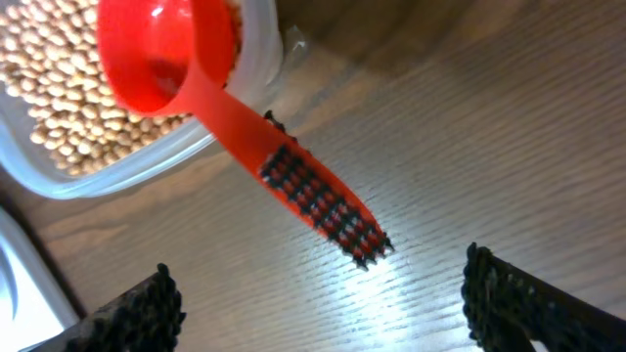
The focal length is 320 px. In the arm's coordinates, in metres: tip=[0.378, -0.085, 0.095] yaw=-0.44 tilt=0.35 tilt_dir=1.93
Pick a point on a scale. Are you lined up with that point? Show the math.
Scale: pixel (37, 314)
Spot straight below the gripper: (354, 201)
Gap right in the picture ≈ -0.260 m
Gap up in the picture ≈ -0.115 m
Picture right, in the arm's axes = (cos(yaw), sin(yaw)) = (cos(-0.44), sin(-0.44)) = (0.905, -0.426)
Picture up, in the arm's axes = (-sin(yaw), cos(yaw)) = (0.426, 0.905)
Move = gap right · picture right + gap up · picture up = -0.260 · (0.905, -0.426) + (-0.115) · (0.426, 0.905) = (-0.284, 0.007) m
New position = tip + move = (0.378, -0.085) + (-0.284, 0.007) = (0.094, -0.078) m
Distance to move = √((-0.284)² + 0.007²) = 0.284 m
Lined up (within 0.02 m)? 0.284 ≥ 0.02, so no
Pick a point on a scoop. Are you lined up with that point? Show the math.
Scoop: pixel (166, 44)
Spot straight below the gripper: (354, 201)
Gap right in the picture ≈ -0.081 m
Gap up in the picture ≈ 0.083 m
Picture right, in the arm's axes = (cos(yaw), sin(yaw)) = (cos(-0.44), sin(-0.44)) = (0.905, -0.426)
Picture up, in the arm's axes = (-sin(yaw), cos(yaw)) = (0.426, 0.905)
Move = gap right · picture right + gap up · picture up = -0.081 · (0.905, -0.426) + 0.083 · (0.426, 0.905) = (-0.038, 0.110) m
New position = tip + move = (0.378, -0.085) + (-0.038, 0.110) = (0.340, 0.025) m
Distance to move = √((-0.038)² + 0.110²) = 0.116 m
Lined up (within 0.02 m)? 0.116 ≥ 0.02, so no
